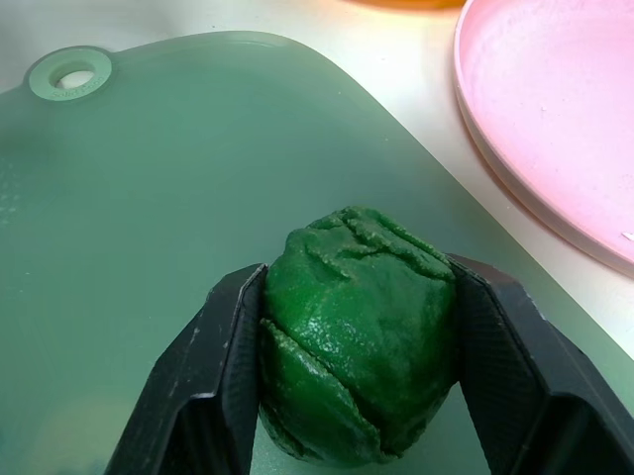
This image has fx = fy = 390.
what's the gap in depth from the dark green ball @ (x=359, y=333) to point (x=159, y=120)
By about 9.5 cm.
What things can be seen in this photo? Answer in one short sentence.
There is a crumpled green ball-like object between two black gripper fingers, a green mat or board, part of a pink plate, and a bit of something orange on a white surface.
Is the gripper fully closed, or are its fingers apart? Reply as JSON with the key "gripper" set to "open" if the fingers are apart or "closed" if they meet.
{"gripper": "open"}
Distance of point (x=177, y=184) from the lens?
About 15.2 cm.
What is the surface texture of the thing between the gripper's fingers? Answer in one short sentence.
Its surface is wrinkled and creased, with a slight shine.
Of point (x=327, y=373) and point (x=515, y=77), which lies nearer to the camera?
Point (x=327, y=373) is nearer.
